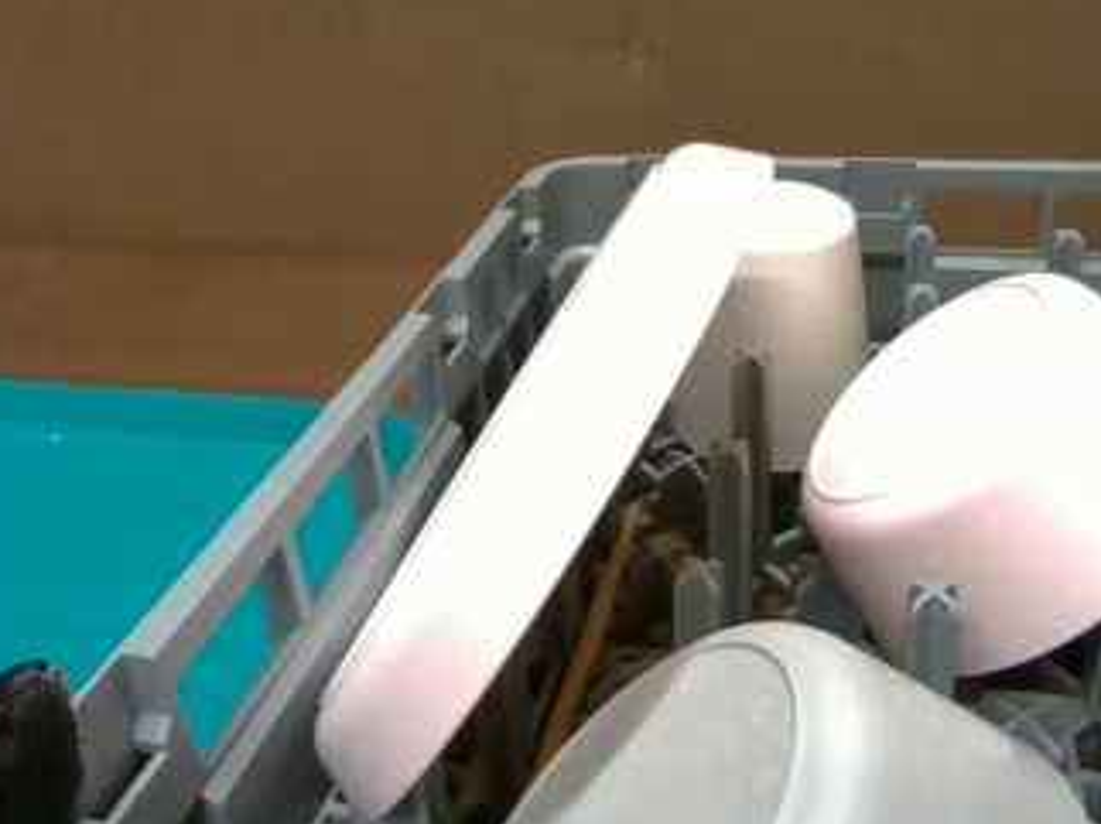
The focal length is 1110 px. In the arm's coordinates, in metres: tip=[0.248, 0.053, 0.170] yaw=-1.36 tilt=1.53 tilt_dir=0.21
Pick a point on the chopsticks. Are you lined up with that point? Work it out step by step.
Chopsticks: pixel (579, 668)
Going straight down, the gripper lands: below the image
Error right in the image ≈ -0.019 m
Error up in the image ≈ 0.176 m
Image right, in the arm's axes = (cos(yaw), sin(yaw)) = (cos(-1.36), sin(-1.36)) = (0.209, -0.978)
Image up, in the arm's axes = (-sin(yaw), cos(yaw)) = (0.978, 0.209)
Move = error right * image right + error up * image up = -0.019 * (0.209, -0.978) + 0.176 * (0.978, 0.209) = (0.168, 0.055) m
Target = tip + move = (0.248, 0.053) + (0.168, 0.055) = (0.416, 0.108) m
Length of the move = sqrt(0.168^2 + 0.055^2) = 0.177 m
Lined up (within 0.02 m)? 0.177 >= 0.02, so no
